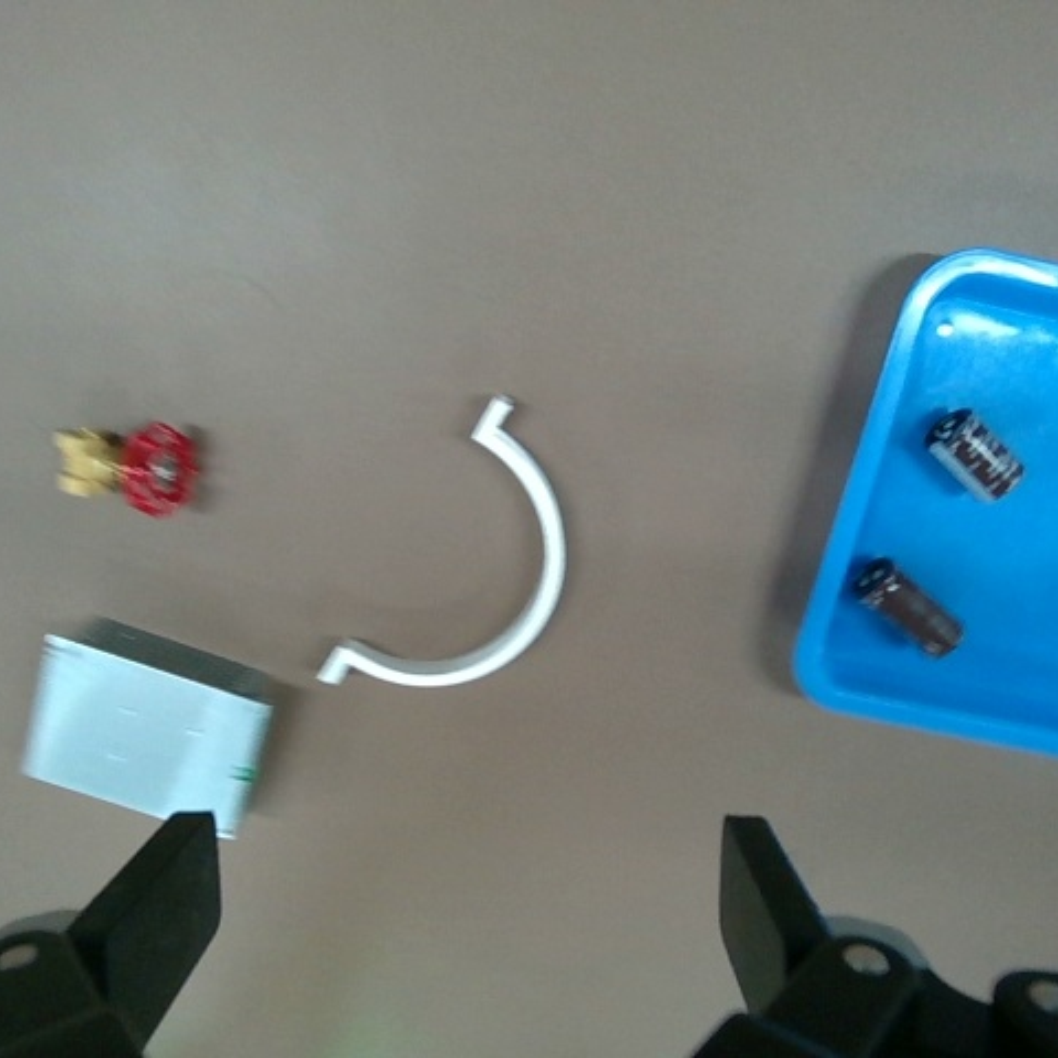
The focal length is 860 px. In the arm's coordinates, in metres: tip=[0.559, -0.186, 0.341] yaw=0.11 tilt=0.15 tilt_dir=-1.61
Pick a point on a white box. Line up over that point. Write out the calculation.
White box: pixel (148, 730)
Going straight down, the gripper lands at: (517, 507)
Error right in the image ~ -0.221 m
Error up in the image ~ -0.125 m
Image right, in the arm's axes = (cos(yaw), sin(yaw)) = (cos(0.11), sin(0.11)) = (0.994, 0.110)
Image up, in the arm's axes = (-sin(yaw), cos(yaw)) = (-0.110, 0.994)
Move = error right * image right + error up * image up = -0.221 * (0.994, 0.110) + (-0.125) * (-0.110, 0.994) = (-0.206, -0.149) m
Target = tip + move = (0.559, -0.186) + (-0.206, -0.149) = (0.353, -0.335) m
Distance to move = sqrt((-0.206)**2 + (-0.149)**2) = 0.254 m
Already lined up (within 0.02 m)? 0.254 >= 0.02, so no
